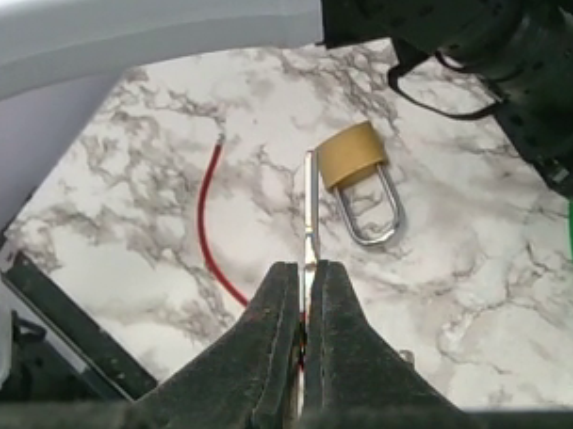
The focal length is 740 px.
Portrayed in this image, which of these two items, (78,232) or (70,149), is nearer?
(78,232)

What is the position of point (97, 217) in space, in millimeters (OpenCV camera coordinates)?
(-191, 2, 771)

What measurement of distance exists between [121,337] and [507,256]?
0.353 m

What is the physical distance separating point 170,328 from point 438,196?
0.259 m

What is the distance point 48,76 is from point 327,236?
32.6cm

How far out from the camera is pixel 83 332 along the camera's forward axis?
2.330ft

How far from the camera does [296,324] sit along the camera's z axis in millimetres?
109

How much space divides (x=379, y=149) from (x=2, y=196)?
0.485 meters

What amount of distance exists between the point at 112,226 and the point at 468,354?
0.395 m

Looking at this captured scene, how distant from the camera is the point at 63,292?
29.44 inches

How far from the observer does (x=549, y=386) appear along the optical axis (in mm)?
472

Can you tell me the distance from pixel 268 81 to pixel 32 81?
1.381 feet

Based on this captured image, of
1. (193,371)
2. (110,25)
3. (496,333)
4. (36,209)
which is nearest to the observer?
(193,371)

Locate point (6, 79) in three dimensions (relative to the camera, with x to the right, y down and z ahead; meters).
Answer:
(-0.120, -0.058, 0.325)

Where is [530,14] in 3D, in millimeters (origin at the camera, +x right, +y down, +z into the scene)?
(118, -97, 346)

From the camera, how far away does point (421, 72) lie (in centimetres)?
63.9

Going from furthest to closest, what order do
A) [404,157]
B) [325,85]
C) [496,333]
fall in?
[325,85] → [404,157] → [496,333]

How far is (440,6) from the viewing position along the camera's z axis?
0.316 m

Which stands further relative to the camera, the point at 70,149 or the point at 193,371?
the point at 70,149

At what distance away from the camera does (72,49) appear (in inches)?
12.55

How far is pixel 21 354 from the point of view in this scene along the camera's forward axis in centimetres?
63.4

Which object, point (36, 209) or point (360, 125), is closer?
point (360, 125)

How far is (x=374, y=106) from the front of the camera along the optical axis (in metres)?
0.648
